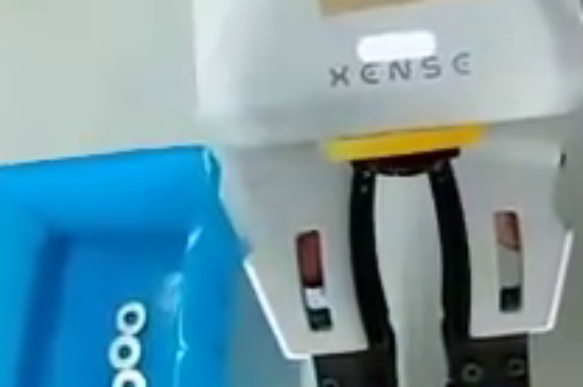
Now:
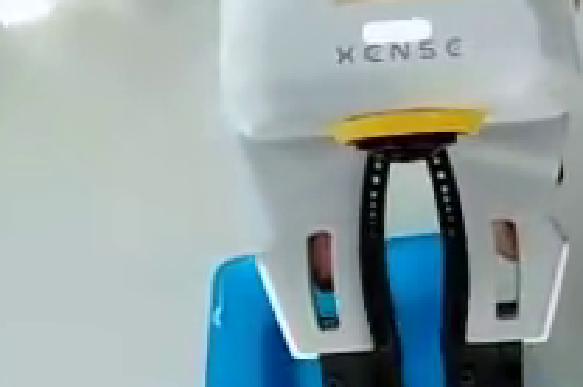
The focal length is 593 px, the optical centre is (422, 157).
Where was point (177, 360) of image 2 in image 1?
out of view
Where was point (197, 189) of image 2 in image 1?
[22, 112]
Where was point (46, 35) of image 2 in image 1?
out of view
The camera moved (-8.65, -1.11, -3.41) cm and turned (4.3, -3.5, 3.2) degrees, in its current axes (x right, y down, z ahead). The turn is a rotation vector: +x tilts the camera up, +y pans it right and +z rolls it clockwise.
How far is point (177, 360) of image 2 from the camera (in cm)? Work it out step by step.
Same point in image 1: out of view, so can't triangulate
Estimated depth ≈ 27.8 cm
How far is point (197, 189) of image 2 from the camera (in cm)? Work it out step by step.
Same point in image 1: (22, 112)
Lens distortion: too large to triangulate
Estimated depth ≈ 35.5 cm
